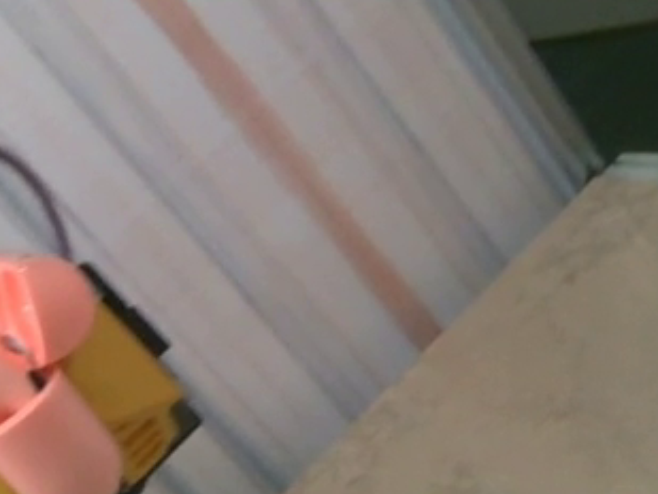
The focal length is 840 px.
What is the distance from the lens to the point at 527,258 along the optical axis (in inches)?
33.81

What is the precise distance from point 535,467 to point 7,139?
1.688 ft

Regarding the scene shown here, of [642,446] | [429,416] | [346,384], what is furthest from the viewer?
[346,384]

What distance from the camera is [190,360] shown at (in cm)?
81.5

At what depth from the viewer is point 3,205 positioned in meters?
0.73

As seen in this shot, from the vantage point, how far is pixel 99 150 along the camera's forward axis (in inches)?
29.85

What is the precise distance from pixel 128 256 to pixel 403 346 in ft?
1.02

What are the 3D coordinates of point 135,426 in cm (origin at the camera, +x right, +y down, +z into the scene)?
(-4.9, 4.6, 20.9)

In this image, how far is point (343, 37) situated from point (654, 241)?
1.131 ft

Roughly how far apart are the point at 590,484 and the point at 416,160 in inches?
15.83

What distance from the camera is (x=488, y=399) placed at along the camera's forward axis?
2.374ft

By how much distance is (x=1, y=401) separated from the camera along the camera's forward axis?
0.512 ft

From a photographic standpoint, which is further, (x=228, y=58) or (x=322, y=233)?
(x=322, y=233)

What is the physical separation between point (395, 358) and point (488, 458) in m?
0.25

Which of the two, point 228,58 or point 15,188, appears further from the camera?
point 228,58

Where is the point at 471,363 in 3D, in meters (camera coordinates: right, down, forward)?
(0.127, 0.105, 0.780)

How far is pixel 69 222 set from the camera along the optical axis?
75.4 cm

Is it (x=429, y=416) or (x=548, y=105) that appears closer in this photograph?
(x=429, y=416)

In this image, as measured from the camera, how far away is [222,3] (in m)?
0.79

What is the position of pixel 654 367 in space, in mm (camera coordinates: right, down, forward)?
(234, 87, 638)

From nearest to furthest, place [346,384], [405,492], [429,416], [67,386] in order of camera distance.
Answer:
1. [67,386]
2. [405,492]
3. [429,416]
4. [346,384]

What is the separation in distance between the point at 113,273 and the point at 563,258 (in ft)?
1.39

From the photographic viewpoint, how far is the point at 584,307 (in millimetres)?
742
